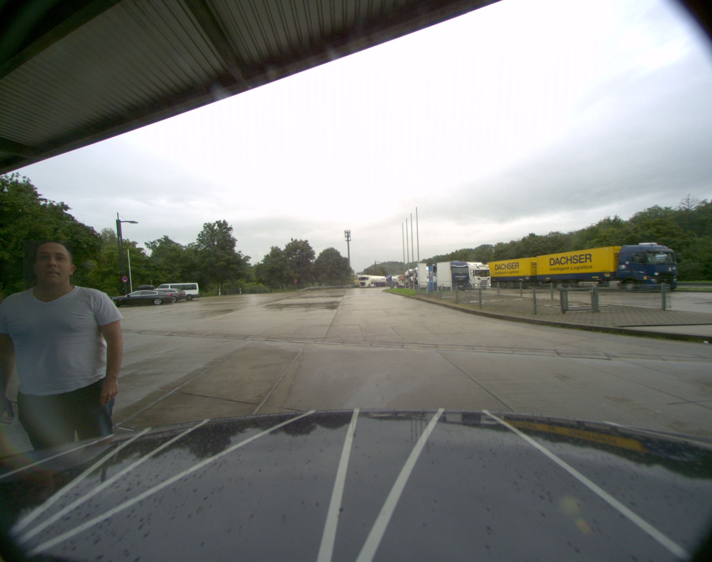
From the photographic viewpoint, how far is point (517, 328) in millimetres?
8255

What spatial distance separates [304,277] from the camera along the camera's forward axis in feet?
201

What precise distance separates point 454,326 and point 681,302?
14.2 meters

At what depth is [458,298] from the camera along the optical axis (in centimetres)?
1357

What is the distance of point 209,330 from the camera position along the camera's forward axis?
9.26m

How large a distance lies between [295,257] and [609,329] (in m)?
61.0

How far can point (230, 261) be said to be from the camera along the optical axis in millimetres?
42167

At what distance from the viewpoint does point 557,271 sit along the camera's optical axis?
88.3 feet

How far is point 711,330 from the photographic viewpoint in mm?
6286

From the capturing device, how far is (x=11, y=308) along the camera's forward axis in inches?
54.3

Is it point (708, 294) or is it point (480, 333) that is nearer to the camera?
point (480, 333)

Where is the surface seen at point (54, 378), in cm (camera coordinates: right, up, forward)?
(-180, -56, 149)

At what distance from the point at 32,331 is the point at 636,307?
1385 centimetres

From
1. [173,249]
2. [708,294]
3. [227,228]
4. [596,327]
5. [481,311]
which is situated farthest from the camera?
[227,228]

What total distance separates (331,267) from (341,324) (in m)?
54.3

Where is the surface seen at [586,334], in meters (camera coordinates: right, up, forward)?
(6.22, -1.38, 6.79)

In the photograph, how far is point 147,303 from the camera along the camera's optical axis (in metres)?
22.0

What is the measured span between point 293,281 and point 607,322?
52742mm

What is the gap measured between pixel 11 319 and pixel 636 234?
173 ft

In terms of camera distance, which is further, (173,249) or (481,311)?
(173,249)

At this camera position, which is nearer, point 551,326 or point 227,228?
point 551,326

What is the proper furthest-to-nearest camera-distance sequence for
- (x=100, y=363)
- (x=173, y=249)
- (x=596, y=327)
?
(x=173, y=249)
(x=596, y=327)
(x=100, y=363)

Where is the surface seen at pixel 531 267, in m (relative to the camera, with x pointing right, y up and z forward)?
(21.07, 1.99, 30.17)
